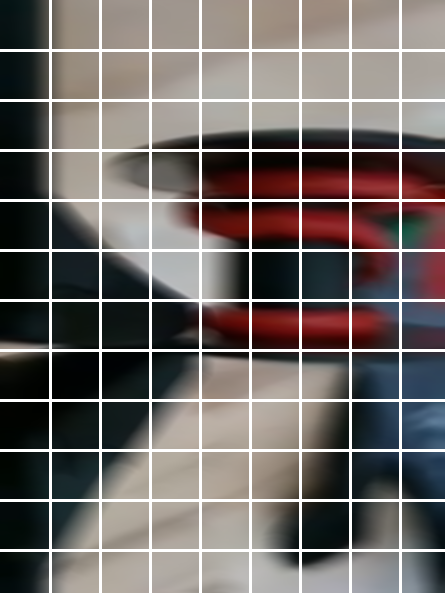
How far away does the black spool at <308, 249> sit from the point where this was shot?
Approximately 107mm.

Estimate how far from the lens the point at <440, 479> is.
Approximately 247mm.

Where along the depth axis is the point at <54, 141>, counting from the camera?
Approximately 203mm.

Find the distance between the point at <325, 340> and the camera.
Approximately 105mm.

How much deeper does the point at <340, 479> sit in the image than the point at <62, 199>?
Approximately 34mm.

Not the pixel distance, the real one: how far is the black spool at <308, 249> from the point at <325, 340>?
Approximately 16mm.

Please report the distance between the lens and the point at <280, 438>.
Approximately 257mm.

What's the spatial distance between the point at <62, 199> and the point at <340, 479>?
Approximately 153mm.

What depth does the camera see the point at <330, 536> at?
Approximately 248mm.

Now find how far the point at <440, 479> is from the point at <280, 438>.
Approximately 69mm.

